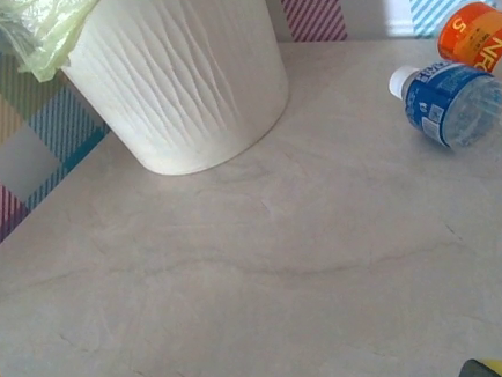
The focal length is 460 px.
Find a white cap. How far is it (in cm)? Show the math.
Position in the image: (406, 72)
Edge pixels: (393, 94), (409, 66)
Span in pixels = sqrt((409 - 393)^2 + (94 - 66)^2) = 32 px
Physical span ≈ 2.8 cm
Depth = focal length * physical span / span in pixels = 460 * 2.8 / 32 = 40.2 cm
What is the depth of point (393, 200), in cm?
39.0
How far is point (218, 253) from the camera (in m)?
0.434
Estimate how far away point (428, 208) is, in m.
0.370
